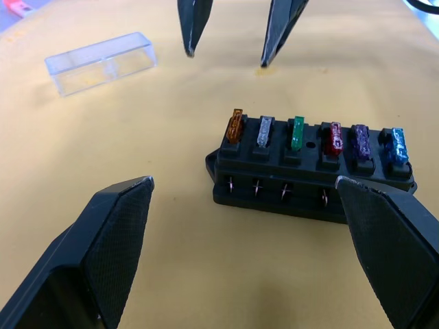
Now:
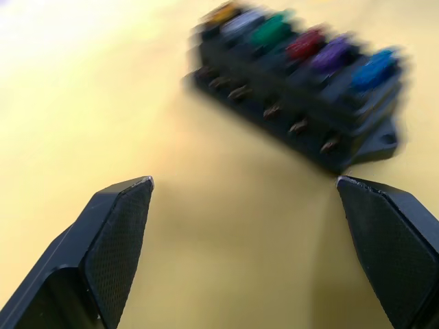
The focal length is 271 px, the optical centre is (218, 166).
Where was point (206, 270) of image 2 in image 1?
out of view
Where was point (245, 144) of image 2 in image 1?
[216, 217]
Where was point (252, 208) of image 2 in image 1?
[227, 282]
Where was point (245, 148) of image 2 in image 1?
[216, 222]
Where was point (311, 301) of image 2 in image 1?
out of view
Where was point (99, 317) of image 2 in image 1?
on the gripper
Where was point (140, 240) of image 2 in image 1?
on the gripper
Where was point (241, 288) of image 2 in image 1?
out of view
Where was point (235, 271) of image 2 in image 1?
out of view
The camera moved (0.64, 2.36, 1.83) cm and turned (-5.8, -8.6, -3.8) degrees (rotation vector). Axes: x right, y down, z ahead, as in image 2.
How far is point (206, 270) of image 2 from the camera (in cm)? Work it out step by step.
Match in image 1: out of view, so can't triangulate
Depth: about 8.9 cm
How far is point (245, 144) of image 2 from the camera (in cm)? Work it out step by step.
Match in image 1: (216, 217)
Lens distortion: small
Corrected for the turn = (216, 217) rotated by (5.8, 8.6, 3.8) degrees = (254, 190)
Parallax in y = 190 - 144 = 46 px
Pixels from centre = 190 - 166 = 24 px
Depth = (focal length * move down - pixels from centre * move ahead) / parallax = (271 * 2.36 - 24 * 1.83) / 46 = (639.56 - 43.92) / 46 = 595.64 / 46 = 12.9 cm
